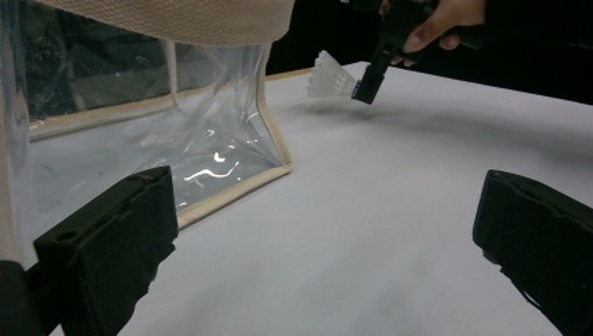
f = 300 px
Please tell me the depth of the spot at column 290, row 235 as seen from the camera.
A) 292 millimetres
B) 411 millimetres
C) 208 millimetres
C)
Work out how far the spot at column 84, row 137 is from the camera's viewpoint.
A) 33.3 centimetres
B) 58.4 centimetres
A)
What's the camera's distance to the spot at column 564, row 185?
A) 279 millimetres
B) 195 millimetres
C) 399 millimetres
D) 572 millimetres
A)
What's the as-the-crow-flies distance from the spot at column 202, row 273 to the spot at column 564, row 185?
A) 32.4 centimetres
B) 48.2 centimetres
A)
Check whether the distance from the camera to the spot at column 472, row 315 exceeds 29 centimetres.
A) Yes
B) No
B)
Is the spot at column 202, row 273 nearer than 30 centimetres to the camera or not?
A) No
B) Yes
B)
